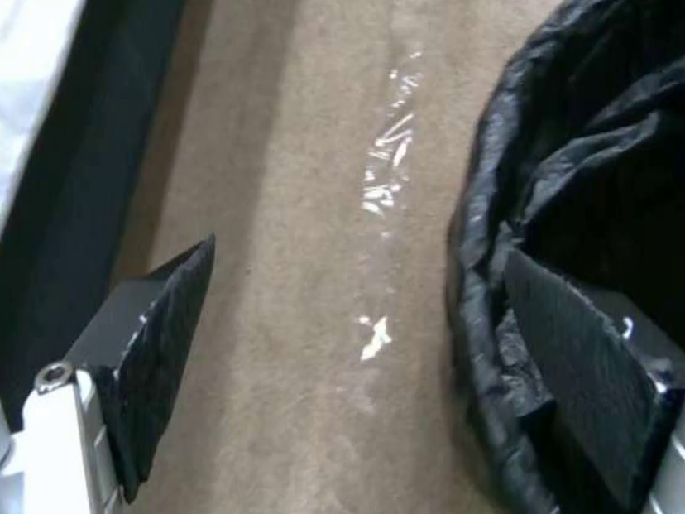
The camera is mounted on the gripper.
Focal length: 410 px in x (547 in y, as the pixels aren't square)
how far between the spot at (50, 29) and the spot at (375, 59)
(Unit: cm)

40.5 cm

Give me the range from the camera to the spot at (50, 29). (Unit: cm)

20.0 cm

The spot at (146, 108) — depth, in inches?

11.7 in

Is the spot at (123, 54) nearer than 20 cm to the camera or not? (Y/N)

N

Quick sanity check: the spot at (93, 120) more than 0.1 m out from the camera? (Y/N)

Y

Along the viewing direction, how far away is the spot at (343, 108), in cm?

52.6 cm

